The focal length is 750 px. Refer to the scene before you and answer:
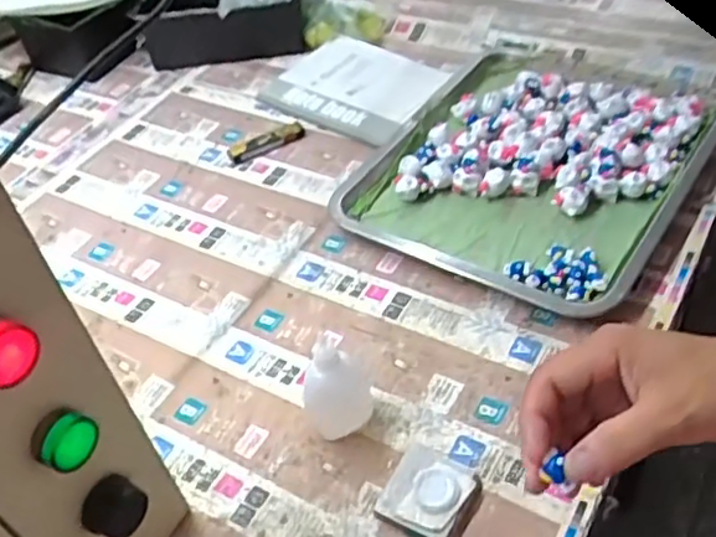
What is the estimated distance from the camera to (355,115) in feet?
2.392

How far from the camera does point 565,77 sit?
0.717 metres

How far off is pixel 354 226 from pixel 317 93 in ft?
0.669

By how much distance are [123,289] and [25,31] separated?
376 millimetres

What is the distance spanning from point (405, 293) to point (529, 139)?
0.190 meters

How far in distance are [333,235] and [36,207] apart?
0.299 m

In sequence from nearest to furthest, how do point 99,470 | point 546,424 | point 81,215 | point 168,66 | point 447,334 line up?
point 546,424
point 99,470
point 447,334
point 81,215
point 168,66

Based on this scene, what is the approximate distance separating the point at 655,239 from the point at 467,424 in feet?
0.713

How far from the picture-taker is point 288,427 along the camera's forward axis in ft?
1.717

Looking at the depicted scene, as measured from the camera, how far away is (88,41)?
0.790 metres

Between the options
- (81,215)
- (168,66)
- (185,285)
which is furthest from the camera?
(168,66)

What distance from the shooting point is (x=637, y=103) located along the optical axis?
67.5cm

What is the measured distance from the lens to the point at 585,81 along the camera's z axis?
2.309 feet

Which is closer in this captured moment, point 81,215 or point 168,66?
point 81,215

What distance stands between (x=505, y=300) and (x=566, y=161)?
0.154 m

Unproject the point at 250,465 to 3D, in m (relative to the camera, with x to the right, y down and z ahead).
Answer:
(-0.073, 0.133, 0.505)

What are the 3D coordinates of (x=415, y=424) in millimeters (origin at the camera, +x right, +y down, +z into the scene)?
(39, 105, 503)

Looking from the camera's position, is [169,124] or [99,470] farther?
[169,124]

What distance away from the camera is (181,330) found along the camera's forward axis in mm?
595

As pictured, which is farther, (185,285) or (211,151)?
(211,151)

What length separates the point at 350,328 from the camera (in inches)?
22.70

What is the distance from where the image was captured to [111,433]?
404mm

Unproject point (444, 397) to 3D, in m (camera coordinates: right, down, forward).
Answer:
(0.060, 0.089, 0.516)
